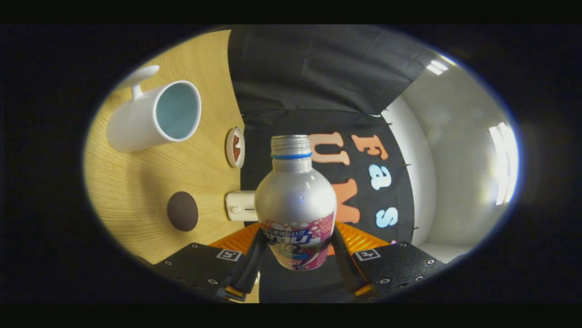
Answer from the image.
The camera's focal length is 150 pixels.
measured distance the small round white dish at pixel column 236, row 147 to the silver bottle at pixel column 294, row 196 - 57.1 centimeters.
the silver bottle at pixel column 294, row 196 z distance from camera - 9.4 centimeters.
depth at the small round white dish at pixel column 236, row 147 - 59.1 centimeters.
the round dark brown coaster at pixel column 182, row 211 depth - 22.3 centimeters.
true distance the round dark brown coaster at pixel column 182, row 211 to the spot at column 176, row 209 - 1.9 centimeters.
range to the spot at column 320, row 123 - 96.6 centimeters.
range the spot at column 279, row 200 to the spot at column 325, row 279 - 99.5 centimeters.
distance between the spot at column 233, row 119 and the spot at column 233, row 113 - 3.1 centimeters.
